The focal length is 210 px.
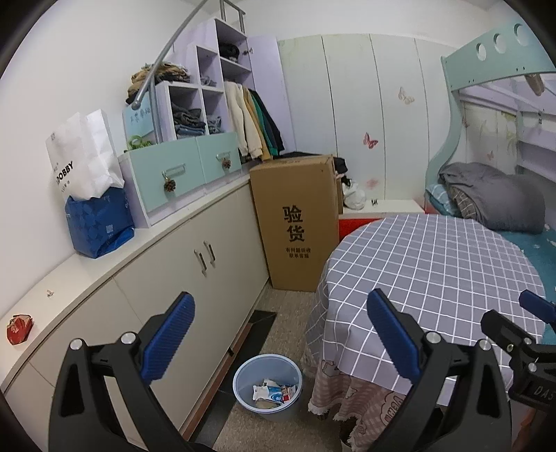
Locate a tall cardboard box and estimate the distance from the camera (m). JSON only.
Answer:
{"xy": [295, 226], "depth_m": 1.215}

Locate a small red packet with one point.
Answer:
(20, 329)

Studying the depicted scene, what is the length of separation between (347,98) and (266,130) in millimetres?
739

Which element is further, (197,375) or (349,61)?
(349,61)

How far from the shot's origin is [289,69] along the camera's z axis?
1.380 meters

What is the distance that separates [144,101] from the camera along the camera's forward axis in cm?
71.1

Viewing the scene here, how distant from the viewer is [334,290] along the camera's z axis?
14.75 inches

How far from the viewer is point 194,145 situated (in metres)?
0.874

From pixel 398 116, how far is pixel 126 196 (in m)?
1.827

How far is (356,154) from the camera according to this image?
5.152 feet

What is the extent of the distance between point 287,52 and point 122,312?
198.5cm

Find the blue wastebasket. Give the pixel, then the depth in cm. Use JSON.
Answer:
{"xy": [266, 384], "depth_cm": 73.7}

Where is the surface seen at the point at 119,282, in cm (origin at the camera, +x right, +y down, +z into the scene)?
(-44.6, 13.8, 46.1)

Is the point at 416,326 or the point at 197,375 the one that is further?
the point at 197,375

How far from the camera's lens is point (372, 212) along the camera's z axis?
144.4cm

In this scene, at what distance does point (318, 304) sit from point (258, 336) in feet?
2.519

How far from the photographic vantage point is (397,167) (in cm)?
150.6

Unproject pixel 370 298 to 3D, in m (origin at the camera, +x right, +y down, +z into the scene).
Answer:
(0.050, 0.036, 0.105)

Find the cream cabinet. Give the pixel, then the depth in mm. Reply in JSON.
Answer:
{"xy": [195, 264], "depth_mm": 783}

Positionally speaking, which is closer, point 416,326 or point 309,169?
point 416,326

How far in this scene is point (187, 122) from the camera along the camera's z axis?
2.733ft
